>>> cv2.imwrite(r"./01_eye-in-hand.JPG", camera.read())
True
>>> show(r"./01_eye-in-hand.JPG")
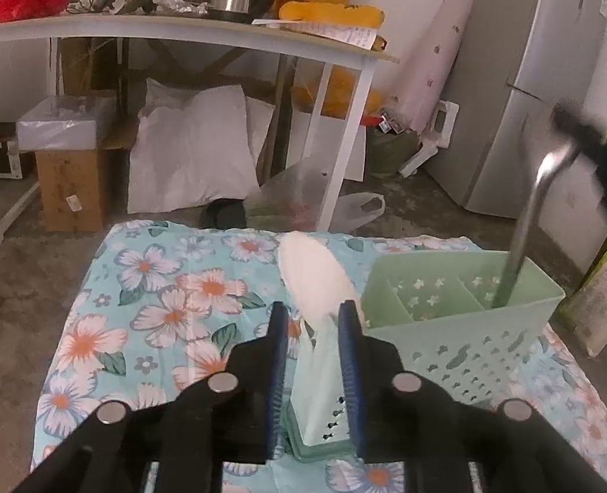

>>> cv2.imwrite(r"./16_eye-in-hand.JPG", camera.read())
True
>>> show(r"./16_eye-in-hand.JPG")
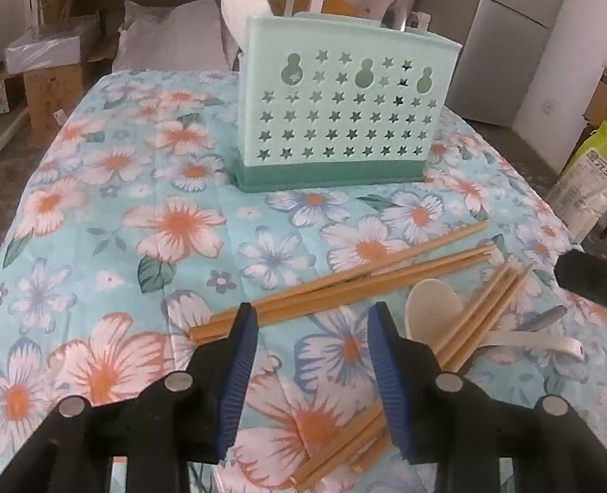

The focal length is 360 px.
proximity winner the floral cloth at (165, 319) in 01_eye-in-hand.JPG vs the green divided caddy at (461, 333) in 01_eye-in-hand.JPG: green divided caddy
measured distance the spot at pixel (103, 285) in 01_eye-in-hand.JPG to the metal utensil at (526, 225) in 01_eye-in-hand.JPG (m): 0.36
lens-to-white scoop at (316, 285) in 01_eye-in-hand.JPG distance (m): 0.16
